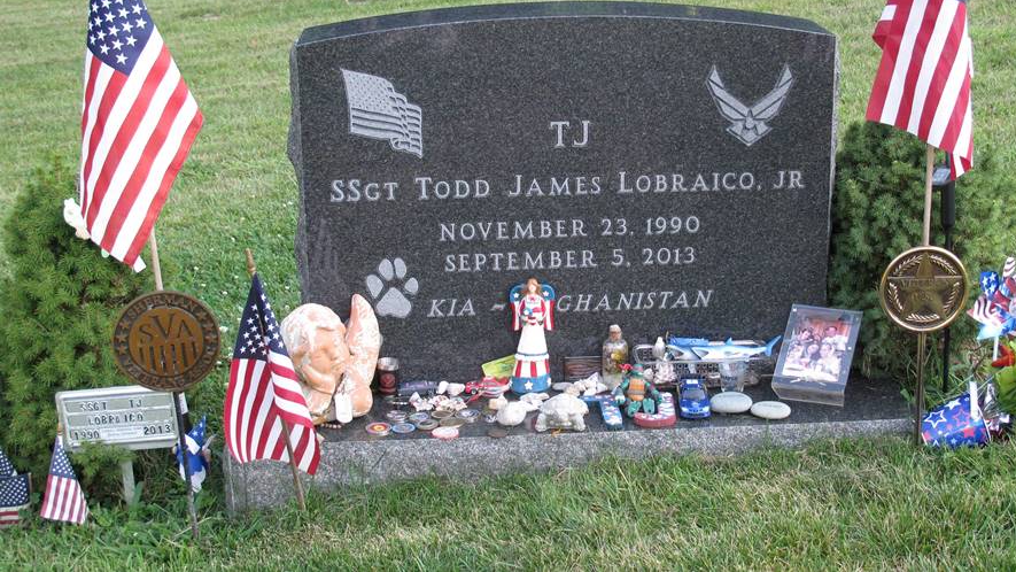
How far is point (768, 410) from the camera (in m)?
4.770
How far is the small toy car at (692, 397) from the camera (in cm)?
485.5
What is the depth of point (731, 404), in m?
4.816
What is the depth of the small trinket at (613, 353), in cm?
514.5
